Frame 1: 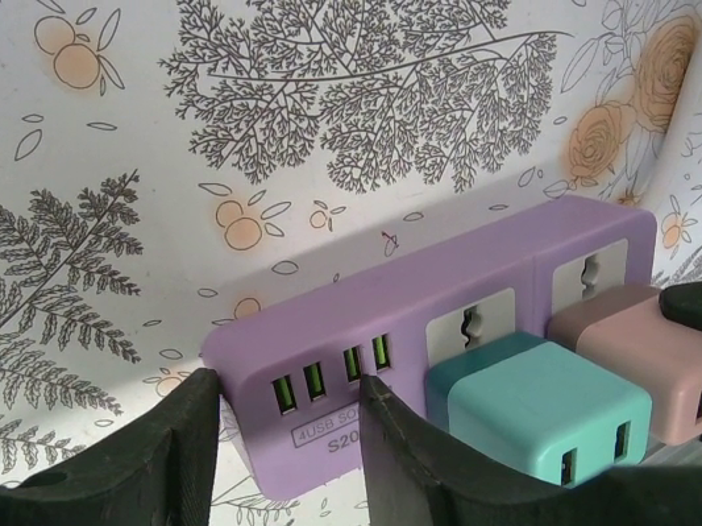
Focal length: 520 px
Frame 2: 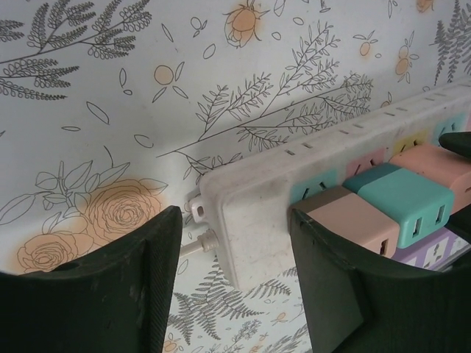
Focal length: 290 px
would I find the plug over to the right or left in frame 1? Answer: Right.
